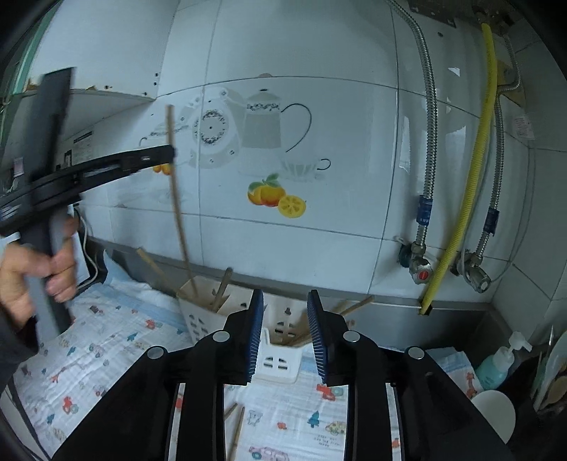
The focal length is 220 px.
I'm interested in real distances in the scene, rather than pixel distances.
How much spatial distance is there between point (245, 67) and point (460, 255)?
49.7 cm

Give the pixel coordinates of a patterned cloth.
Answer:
(106, 358)

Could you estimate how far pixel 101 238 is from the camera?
0.51 m

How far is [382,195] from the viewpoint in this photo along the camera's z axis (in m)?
0.31

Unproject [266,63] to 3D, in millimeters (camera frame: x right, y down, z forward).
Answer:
(-27, -295, 272)

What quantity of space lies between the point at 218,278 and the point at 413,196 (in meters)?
0.38

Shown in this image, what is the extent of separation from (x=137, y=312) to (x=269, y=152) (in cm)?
45.5

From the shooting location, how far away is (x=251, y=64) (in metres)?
0.28

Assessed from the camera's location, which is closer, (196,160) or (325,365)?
(325,365)

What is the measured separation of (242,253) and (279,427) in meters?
0.31

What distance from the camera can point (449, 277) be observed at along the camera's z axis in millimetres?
323

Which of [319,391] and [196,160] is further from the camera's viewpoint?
[196,160]

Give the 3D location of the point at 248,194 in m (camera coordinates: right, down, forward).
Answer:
(-0.057, -0.080, 0.362)

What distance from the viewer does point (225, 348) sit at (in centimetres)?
7.3

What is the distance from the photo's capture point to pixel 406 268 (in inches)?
13.48

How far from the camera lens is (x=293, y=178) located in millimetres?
336

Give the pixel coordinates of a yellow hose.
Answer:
(473, 178)

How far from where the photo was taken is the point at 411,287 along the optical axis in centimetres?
35.2

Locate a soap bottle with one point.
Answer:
[500, 365]

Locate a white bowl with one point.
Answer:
(496, 418)

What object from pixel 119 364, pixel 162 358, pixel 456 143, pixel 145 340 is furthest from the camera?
pixel 145 340
